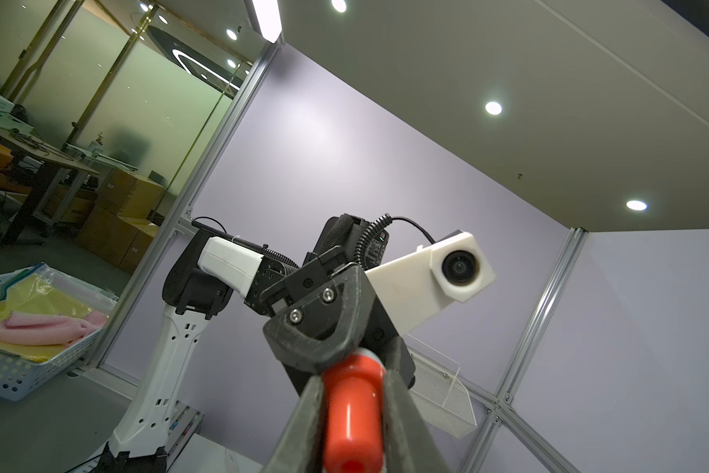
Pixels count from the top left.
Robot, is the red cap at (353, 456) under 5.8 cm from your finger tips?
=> yes
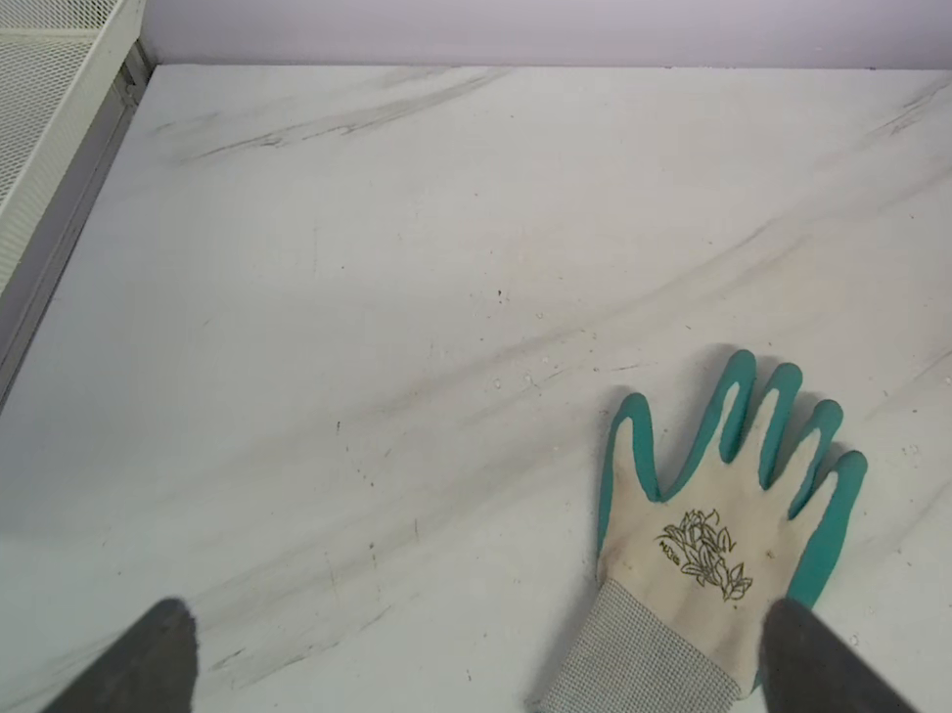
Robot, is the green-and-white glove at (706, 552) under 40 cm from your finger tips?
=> yes
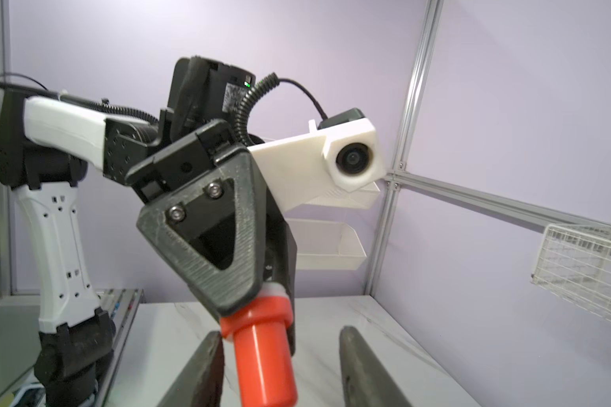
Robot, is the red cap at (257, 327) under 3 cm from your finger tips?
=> yes
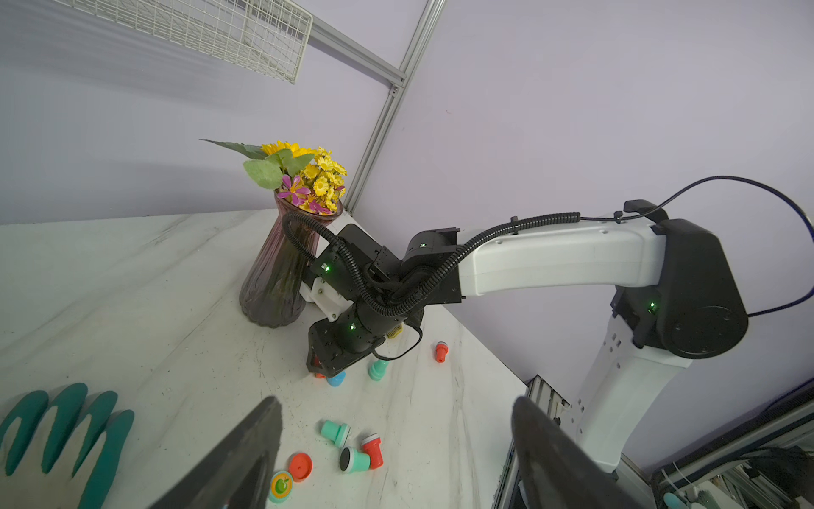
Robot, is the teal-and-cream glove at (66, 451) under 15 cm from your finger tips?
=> no
